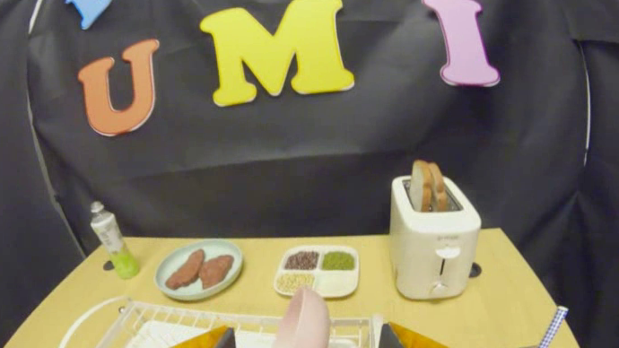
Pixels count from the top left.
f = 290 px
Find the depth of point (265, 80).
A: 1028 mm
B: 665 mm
B
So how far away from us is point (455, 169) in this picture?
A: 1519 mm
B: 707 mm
B
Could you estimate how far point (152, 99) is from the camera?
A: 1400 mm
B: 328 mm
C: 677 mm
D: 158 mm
C
